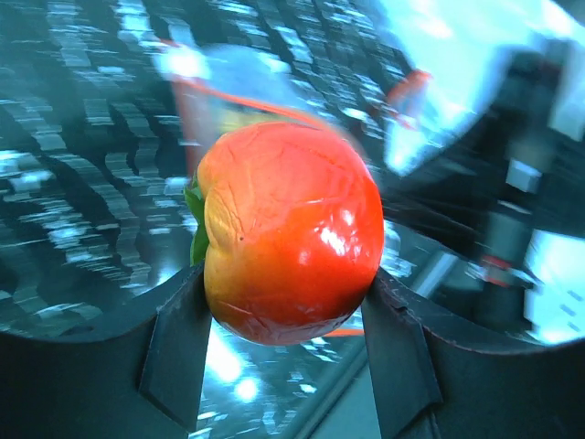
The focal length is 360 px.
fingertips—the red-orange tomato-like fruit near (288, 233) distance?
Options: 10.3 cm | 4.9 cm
4.9 cm
